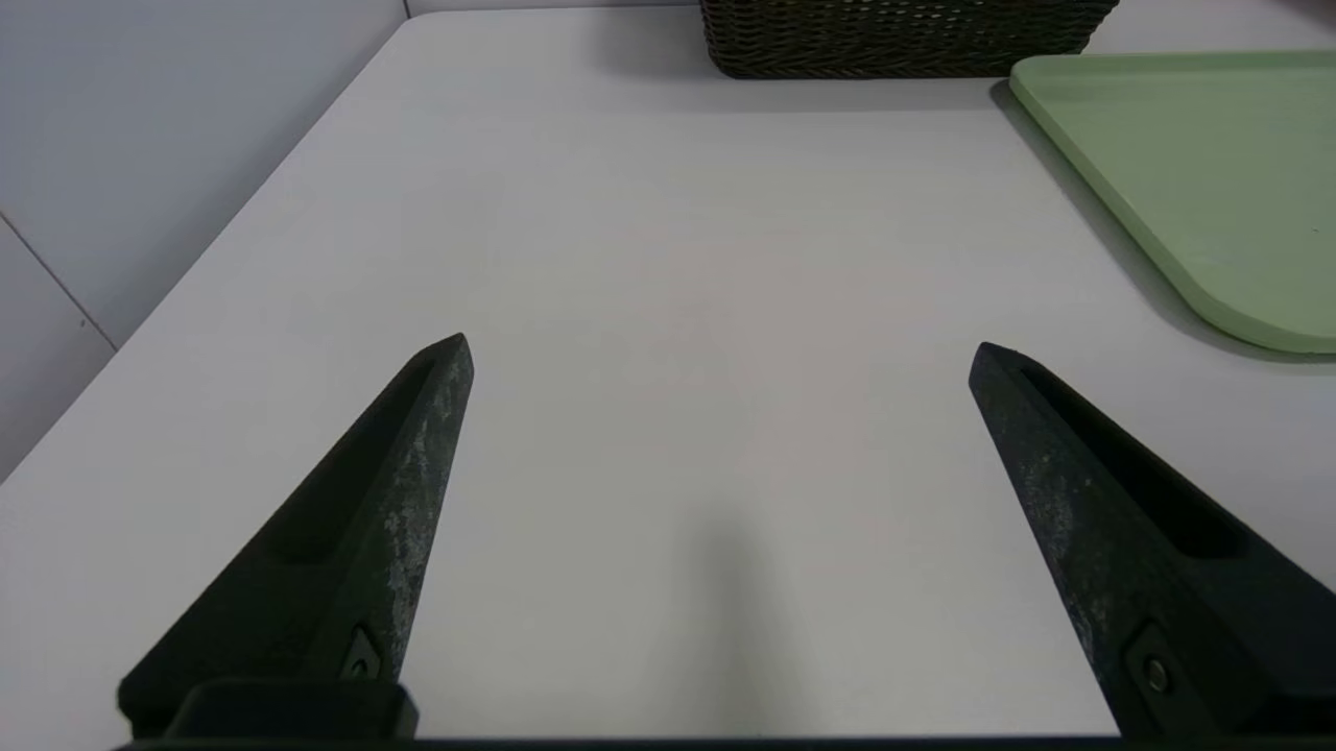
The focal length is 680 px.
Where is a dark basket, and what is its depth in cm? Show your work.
Location: (777, 38)
Edges: (707, 39), (1088, 39)
Span in the image = 1088 - 707 = 381 px
Real span ≈ 23.3 cm
Depth = focal length × real span / span in the image = 680 × 23.3 / 381 = 41.6 cm
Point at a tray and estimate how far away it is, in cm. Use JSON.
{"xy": [1194, 134], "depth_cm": 36.4}
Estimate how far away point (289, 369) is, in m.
0.255
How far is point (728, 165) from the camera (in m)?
0.357
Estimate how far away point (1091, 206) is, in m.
0.319
